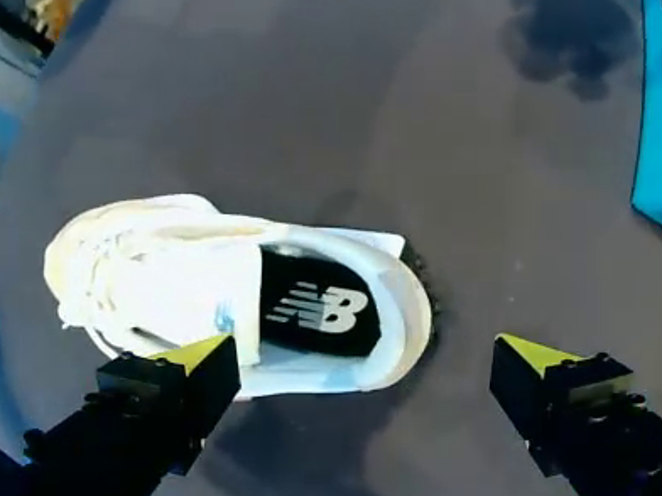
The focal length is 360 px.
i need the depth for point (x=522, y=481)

Close to 0.246 metres.

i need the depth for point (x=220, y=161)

Close to 0.262 metres.

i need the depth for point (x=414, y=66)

Close to 0.249 metres.

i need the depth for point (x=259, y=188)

Close to 0.260 metres.

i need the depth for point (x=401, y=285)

Close to 0.159 metres.

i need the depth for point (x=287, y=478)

Close to 0.262 metres.

